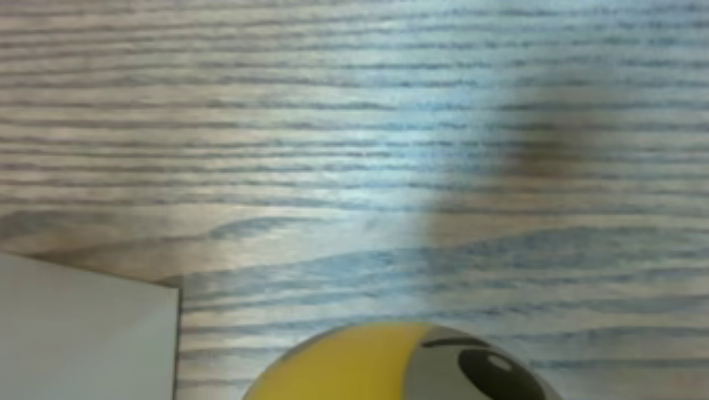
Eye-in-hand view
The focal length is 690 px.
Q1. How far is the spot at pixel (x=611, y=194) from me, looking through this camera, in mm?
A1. About 168 millimetres from the camera.

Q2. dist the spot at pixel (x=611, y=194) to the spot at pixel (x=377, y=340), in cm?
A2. It comes to 10.2 centimetres.

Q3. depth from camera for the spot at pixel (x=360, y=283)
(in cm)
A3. 18.9 centimetres or so.

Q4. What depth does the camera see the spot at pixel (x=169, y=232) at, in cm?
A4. Somewhere near 20.1 centimetres.

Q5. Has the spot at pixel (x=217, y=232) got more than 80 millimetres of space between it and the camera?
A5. yes

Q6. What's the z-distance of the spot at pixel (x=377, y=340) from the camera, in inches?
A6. The depth is 3.5 inches.

